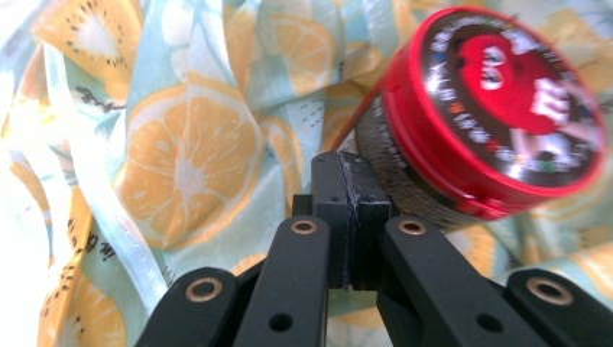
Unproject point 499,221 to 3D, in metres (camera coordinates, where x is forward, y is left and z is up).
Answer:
(0.155, -0.096, -0.024)

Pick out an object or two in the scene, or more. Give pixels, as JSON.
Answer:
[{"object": "cloth", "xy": [188, 158]}]

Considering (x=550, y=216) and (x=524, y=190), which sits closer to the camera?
(x=524, y=190)

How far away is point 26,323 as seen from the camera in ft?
0.33

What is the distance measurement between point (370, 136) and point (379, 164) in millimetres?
12

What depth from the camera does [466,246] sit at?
15.1 cm

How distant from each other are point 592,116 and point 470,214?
0.05 meters

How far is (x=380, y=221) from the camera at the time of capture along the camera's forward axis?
0.259ft

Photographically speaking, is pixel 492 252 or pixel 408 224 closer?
pixel 408 224

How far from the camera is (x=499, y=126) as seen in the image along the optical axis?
80 millimetres

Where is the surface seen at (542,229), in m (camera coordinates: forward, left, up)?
(0.146, -0.111, -0.026)

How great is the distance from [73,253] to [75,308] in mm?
18

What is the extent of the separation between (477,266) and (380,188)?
0.319 ft

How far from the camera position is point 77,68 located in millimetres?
130

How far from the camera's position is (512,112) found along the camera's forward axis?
0.08 meters

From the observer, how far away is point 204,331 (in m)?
0.05

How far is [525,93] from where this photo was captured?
0.284 feet

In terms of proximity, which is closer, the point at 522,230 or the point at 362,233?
the point at 362,233
